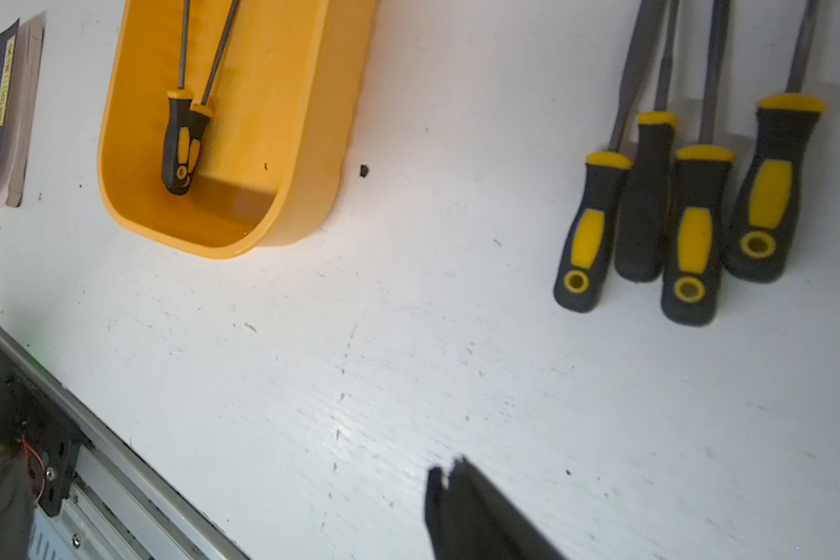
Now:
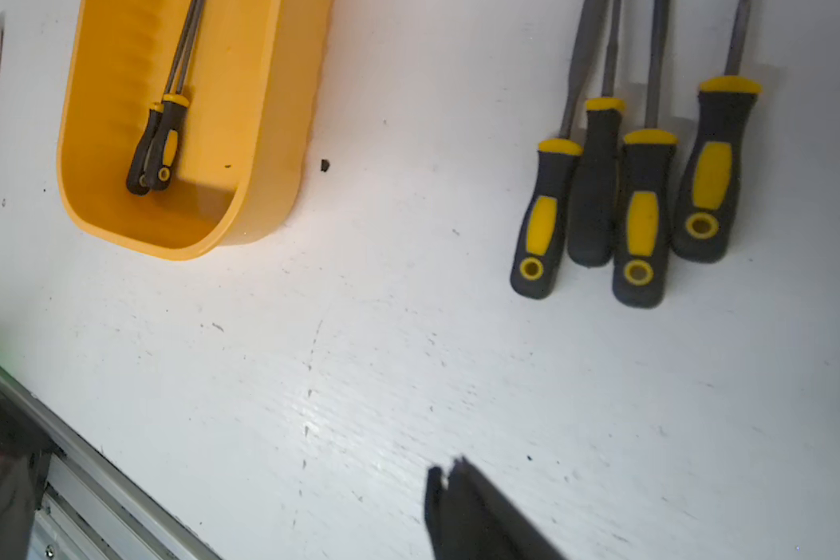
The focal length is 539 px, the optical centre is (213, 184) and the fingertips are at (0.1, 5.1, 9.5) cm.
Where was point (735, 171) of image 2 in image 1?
[794, 191]
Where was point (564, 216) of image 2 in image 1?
[612, 230]
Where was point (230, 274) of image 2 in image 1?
[265, 275]
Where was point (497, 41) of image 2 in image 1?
[545, 51]
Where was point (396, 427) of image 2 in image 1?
[430, 435]
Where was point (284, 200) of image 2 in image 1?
[322, 204]
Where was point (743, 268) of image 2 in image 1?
[800, 290]
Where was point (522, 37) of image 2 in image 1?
[571, 49]
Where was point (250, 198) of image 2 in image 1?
[290, 201]
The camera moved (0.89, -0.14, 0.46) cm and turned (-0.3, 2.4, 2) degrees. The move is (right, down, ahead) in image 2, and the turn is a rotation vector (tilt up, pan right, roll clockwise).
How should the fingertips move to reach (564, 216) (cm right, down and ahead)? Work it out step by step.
Match in image 1: (612, 230)
Lens distortion: small
Corrected for the turn = (612, 230) rotated by (0.3, -2.4, -2) degrees = (579, 213)
Shift in x = 579 − 564 = 15 px
Pixels from centre = 579 − 213 = 366 px
Depth = (focal length × move right − pixels from centre × move ahead) ÷ shift = (539 × 0.89 − 366 × 0.46) ÷ 15 = (479.71 − 168.36) ÷ 15 = 311.35 ÷ 15 = 20.8 cm
Right of the camera = (x − centre x) × depth ÷ focal length = (564 − 213) × 20.8 ÷ 539 = 13.5 cm
Down from the camera = (y − centre y) × depth ÷ focal length = (216 − 184) × 20.8 ÷ 539 = 1.2 cm
Offset = (right, down, depth) − fingertips = (13.5, 1.2, 20.8) − (0.1, 5.1, 9.5) = (13.4, -3.9, 11.3) cm
Is that point where the fingertips would close? no
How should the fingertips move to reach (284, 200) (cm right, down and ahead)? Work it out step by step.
Match in image 1: (322, 204)
Lens distortion: small
Corrected for the turn = (322, 204) rotated by (0.3, -2.4, -2) degrees = (299, 198)
Shift in x = 299 − 284 = 15 px
Pixels from centre = 299 − 213 = 86 px
Depth = (focal length × move right − pixels from centre × move ahead) ÷ shift = (539 × 0.89 − 86 × 0.46) ÷ 15 = (479.71 − 39.56) ÷ 15 = 440.15 ÷ 15 = 29.3 cm
Right of the camera = (x − centre x) × depth ÷ focal length = (284 − 213) × 29.3 ÷ 539 = 3.9 cm
Down from the camera = (y − centre y) × depth ÷ focal length = (200 − 184) × 29.3 ÷ 539 = 0.9 cm
Offset = (right, down, depth) − fingertips = (3.9, 0.9, 29.3) − (0.1, 5.1, 9.5) = (3.8, -4.2, 19.8) cm
Is that point where the fingertips would close? no
